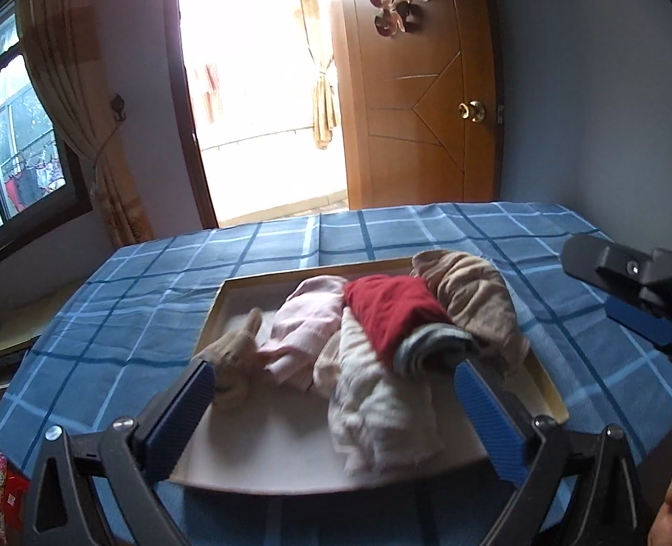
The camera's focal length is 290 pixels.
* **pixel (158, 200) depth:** 1086mm
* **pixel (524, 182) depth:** 710mm
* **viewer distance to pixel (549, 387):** 181mm
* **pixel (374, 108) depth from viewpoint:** 1159mm
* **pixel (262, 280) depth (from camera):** 369mm
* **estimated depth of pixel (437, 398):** 219mm
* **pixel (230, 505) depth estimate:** 151mm
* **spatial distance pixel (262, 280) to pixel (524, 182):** 782mm
